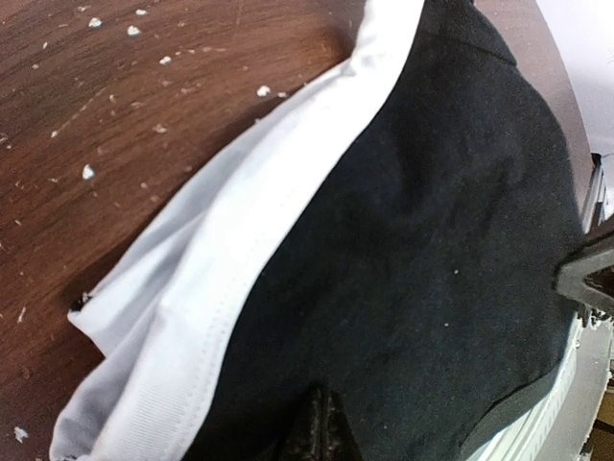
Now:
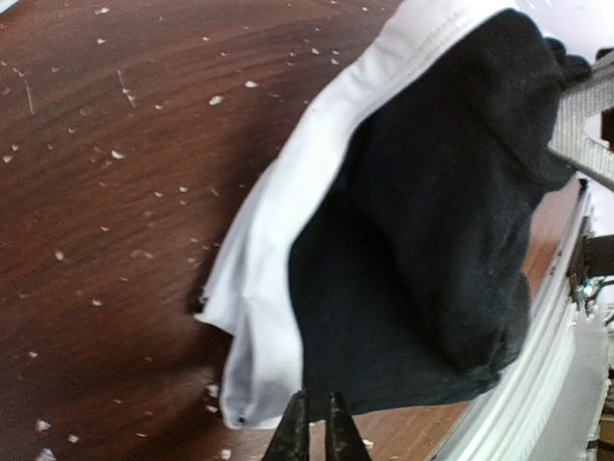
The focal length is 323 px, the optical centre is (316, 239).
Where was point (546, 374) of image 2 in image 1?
[539, 416]
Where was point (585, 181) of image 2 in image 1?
[600, 156]
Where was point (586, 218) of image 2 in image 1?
[601, 203]
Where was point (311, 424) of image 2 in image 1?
on the gripper
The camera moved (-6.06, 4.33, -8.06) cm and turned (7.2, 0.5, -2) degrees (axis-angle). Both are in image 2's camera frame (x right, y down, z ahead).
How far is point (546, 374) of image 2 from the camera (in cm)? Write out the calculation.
Same point in image 1: (539, 416)
Lens distortion: too large to triangulate
Depth ≈ 27.2 cm
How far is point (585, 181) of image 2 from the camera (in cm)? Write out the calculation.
Same point in image 1: (600, 156)
Lens distortion: too large to triangulate
Depth ≈ 49.3 cm
